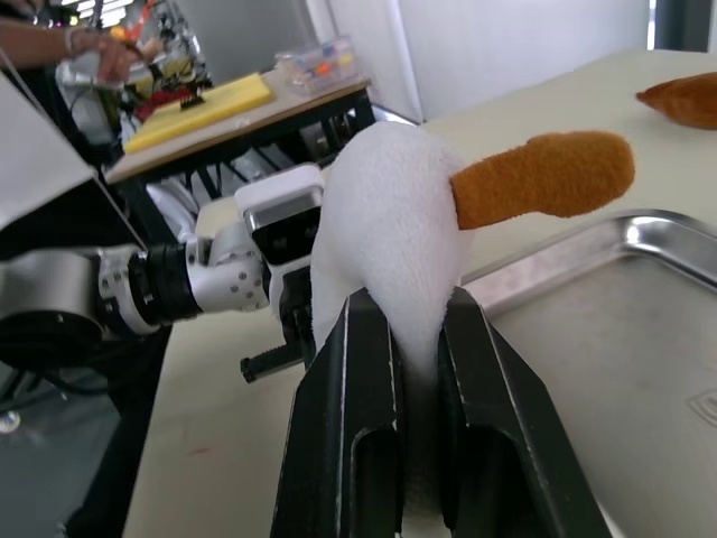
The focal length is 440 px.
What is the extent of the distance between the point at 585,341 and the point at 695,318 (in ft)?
0.226

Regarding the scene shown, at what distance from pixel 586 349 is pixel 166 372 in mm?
322

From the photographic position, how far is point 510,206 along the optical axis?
0.080 meters

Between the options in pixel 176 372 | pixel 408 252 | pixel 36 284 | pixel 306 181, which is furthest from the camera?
pixel 176 372

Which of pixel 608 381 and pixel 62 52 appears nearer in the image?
pixel 608 381

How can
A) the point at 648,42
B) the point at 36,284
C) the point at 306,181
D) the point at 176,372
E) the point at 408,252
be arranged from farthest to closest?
1. the point at 648,42
2. the point at 176,372
3. the point at 36,284
4. the point at 306,181
5. the point at 408,252

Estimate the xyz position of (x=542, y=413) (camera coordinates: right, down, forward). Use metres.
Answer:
(0.025, 0.020, 0.060)

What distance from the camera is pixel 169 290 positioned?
1.028ft

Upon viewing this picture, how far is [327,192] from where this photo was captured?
10.0cm

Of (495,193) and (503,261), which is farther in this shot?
(503,261)

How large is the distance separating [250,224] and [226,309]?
0.120 meters

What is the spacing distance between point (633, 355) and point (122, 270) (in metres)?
0.342

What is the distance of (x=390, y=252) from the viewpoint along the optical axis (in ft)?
0.249

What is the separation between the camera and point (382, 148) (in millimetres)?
89

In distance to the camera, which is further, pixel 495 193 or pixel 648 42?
pixel 648 42

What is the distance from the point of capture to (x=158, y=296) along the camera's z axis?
1.029 feet

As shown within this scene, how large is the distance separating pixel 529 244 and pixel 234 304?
248mm

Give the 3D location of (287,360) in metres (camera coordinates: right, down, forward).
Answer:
(-0.042, 0.054, 0.252)

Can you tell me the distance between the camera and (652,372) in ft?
0.829

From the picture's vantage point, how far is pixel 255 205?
0.228m

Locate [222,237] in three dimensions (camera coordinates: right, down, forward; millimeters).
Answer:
(-100, -21, 320)

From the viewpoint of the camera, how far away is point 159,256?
318mm

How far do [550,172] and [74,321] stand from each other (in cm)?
32.1
